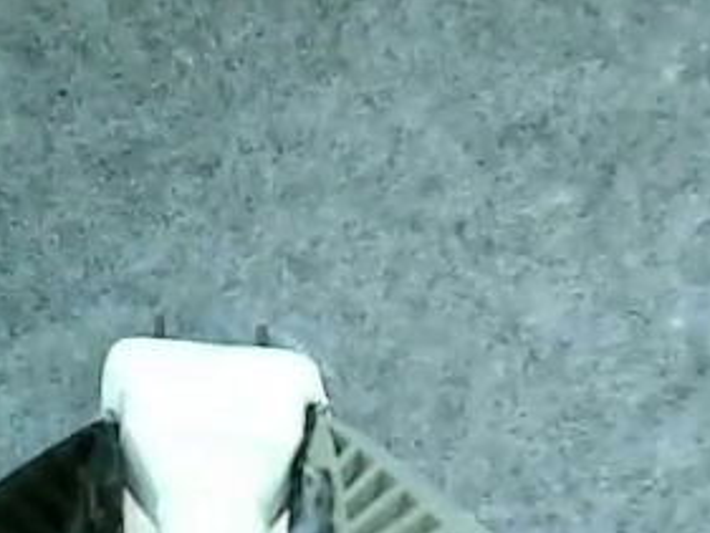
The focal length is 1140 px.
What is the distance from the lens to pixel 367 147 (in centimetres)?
18.5

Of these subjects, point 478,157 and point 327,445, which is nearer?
point 327,445

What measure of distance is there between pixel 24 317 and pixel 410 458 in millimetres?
67

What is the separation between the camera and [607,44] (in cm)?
18.8

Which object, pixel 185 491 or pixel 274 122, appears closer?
pixel 185 491

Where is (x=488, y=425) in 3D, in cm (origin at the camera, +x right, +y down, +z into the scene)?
(2.2, 2.6, 19.1)

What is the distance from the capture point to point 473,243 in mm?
188

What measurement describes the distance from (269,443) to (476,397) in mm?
63

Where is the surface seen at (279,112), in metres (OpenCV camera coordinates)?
(-0.012, -0.025, 0.182)

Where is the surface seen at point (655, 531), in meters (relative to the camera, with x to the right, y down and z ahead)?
(0.049, 0.044, 0.196)

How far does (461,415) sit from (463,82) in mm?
54

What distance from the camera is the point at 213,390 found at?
0.454 feet

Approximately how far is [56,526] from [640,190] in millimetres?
115

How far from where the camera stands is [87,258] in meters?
0.180

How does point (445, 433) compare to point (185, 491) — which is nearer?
point (185, 491)

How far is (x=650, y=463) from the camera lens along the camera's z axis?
0.641 feet

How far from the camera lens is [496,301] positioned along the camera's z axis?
7.46 inches

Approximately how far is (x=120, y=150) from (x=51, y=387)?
0.132ft

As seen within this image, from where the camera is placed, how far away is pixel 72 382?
181 millimetres

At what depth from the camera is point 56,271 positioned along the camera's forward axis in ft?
0.588
